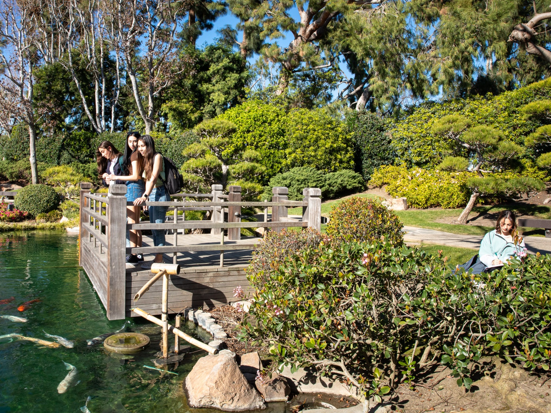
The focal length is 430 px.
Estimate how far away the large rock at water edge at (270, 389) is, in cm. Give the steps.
Opposite edges: (255, 387), (289, 387)
Physical size ≈ 31.4 cm
Apparent size = 289 - 255 = 34 px
Distance from the camera = focal length · physical size / apparent size = 430 · 31.4 / 34 = 397.1 cm
